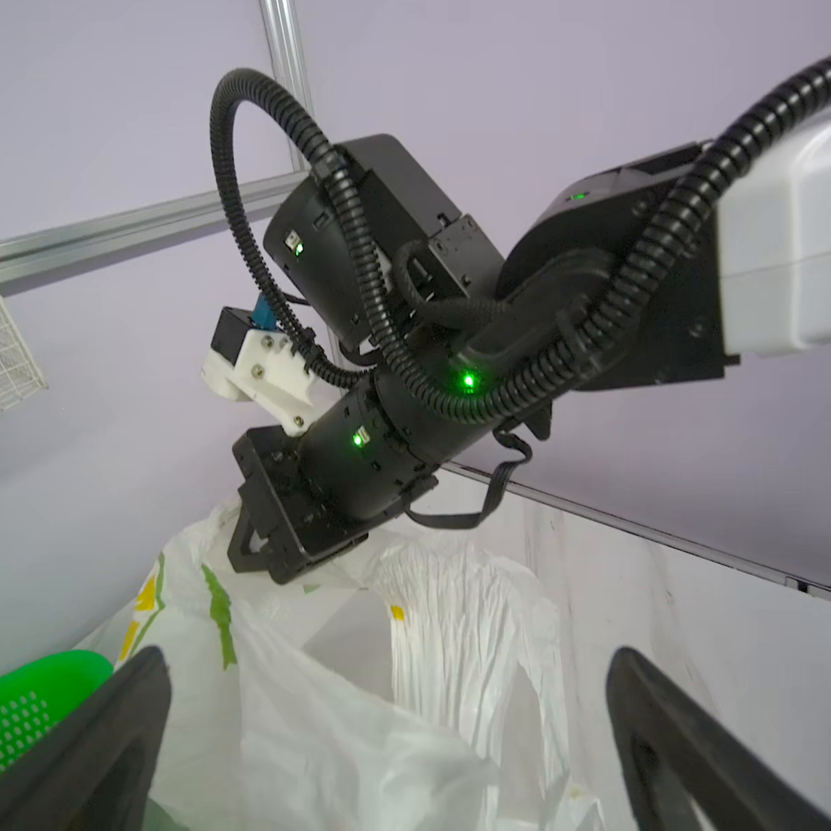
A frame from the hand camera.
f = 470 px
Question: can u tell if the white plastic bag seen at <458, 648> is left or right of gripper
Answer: Right.

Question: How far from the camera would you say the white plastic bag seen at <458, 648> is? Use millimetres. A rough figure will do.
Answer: Approx. 206 mm.

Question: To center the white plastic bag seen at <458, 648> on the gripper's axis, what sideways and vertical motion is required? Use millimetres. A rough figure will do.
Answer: 31 mm right, 92 mm down.

